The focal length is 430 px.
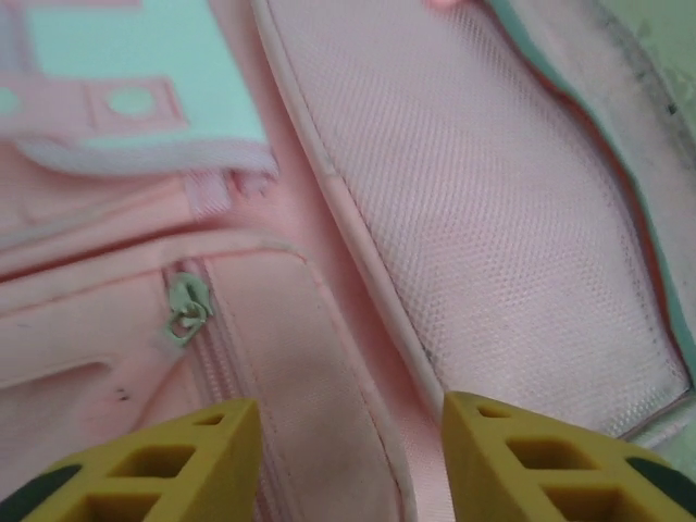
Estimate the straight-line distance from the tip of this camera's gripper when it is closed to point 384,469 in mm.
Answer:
19

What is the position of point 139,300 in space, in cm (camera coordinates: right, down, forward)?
(-4.6, 0.9, 9.6)

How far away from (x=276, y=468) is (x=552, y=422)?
58 millimetres

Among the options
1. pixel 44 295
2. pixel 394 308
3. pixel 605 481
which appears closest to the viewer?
pixel 605 481

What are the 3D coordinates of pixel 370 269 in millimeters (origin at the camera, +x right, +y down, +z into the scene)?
(7, 2, 118)

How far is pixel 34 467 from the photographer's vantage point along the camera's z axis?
0.294 feet

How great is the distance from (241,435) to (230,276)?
0.038 meters

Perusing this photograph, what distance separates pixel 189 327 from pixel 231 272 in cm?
1.6

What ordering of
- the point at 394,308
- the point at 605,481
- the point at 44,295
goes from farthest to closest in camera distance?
the point at 394,308 > the point at 44,295 > the point at 605,481

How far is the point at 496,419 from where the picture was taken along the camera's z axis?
0.077 meters

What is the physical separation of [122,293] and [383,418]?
0.068 meters

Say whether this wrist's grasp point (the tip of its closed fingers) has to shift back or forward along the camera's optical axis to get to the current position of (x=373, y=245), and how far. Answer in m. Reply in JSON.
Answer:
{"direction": "forward", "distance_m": 0.027}

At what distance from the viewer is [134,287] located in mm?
96

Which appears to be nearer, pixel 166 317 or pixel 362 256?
pixel 166 317

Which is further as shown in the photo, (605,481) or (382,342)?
(382,342)

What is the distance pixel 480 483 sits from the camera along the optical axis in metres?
0.069

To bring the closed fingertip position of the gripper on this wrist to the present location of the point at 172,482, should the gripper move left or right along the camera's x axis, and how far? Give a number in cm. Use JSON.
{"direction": "left", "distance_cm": 2.6}

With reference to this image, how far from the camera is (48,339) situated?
0.090 meters

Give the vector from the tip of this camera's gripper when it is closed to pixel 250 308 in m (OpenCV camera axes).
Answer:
(-0.025, -0.023, 0.010)

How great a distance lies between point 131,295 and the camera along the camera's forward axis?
0.314 ft

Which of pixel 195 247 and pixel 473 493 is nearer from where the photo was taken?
pixel 473 493

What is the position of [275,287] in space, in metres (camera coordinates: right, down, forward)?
(-0.017, 0.007, 0.107)

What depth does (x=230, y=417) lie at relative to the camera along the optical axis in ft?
0.263

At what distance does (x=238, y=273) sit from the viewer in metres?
0.105

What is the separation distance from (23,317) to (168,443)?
0.155 feet

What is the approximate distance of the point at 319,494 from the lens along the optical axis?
9.6cm
